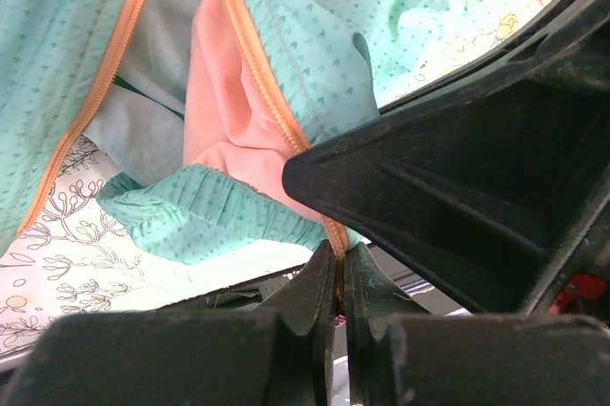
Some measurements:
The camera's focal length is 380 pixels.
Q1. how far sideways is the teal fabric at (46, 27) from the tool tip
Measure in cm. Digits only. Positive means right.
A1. -12

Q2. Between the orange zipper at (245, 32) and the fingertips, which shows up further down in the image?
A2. The fingertips.

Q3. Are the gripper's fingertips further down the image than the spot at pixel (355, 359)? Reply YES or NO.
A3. NO.

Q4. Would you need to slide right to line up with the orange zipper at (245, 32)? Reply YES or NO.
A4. NO.

